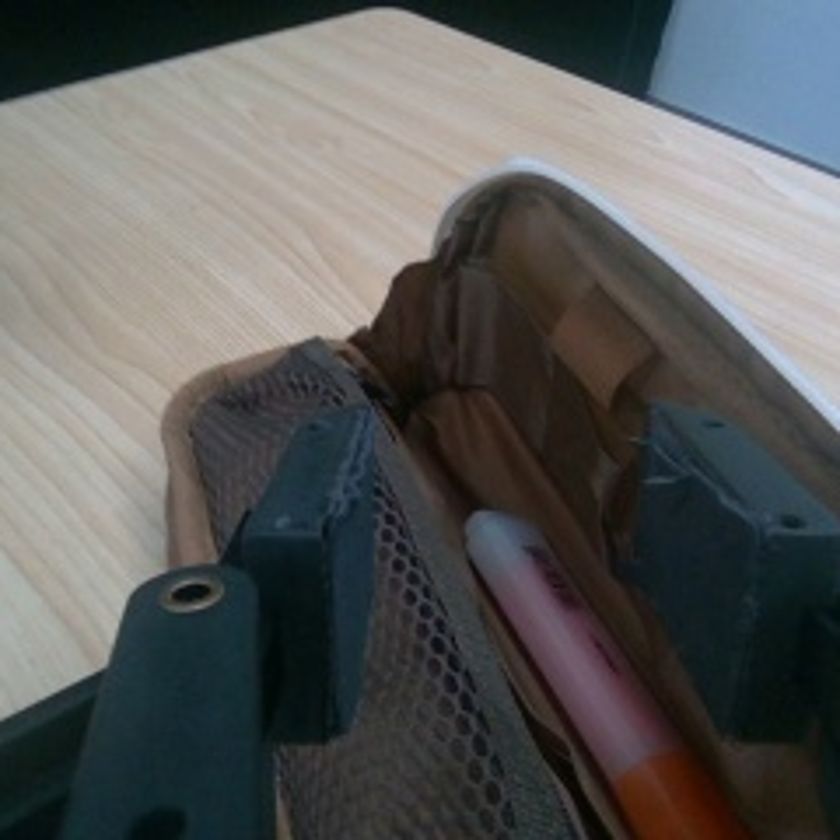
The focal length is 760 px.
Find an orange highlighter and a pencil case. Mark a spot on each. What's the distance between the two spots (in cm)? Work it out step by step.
Orange highlighter: at (670, 796), depth ≈ 16.9 cm
Pencil case: at (551, 341), depth ≈ 20.2 cm
Offset in the image plane ≈ 10.7 cm
Depth offset = 20.2 - 16.9 = 3.3 cm
Total distance = √(offset in the image plane² + depth offset²) = √(10.7² + 3.3²) = 11.2 cm
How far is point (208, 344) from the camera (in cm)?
30.6
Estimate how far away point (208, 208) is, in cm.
38.3
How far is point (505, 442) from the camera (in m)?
0.24
